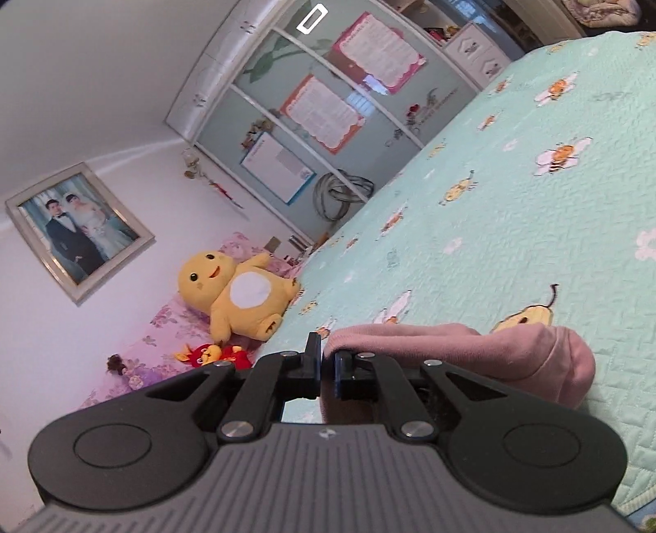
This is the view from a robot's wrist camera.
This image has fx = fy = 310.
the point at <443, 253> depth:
24.9 in
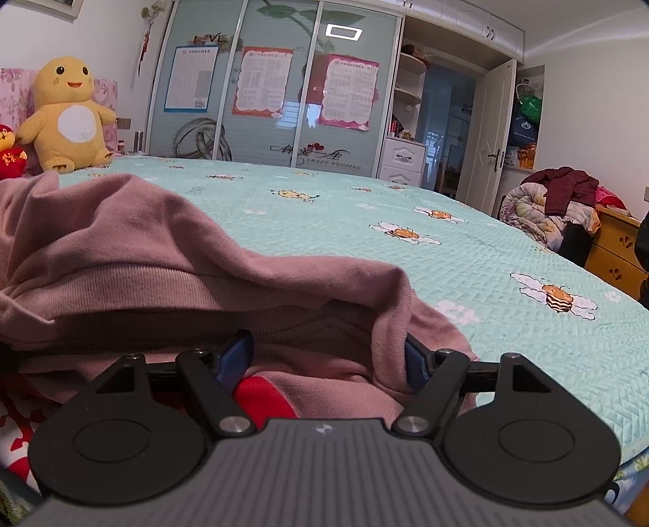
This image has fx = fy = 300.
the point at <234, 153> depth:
91.1 in
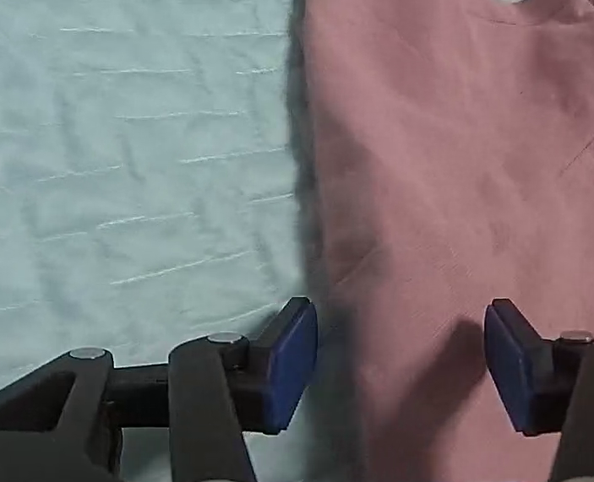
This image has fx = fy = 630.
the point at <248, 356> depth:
4.2 in
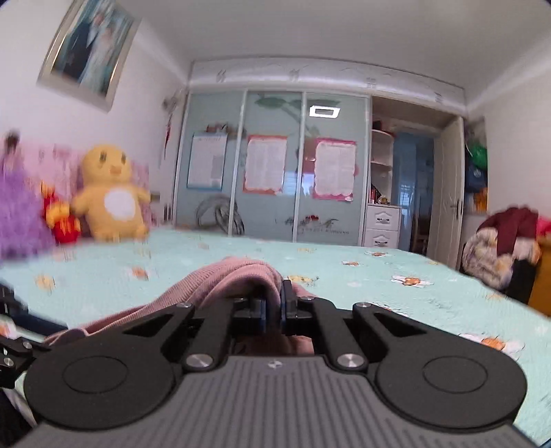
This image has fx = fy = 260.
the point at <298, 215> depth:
100.7 in
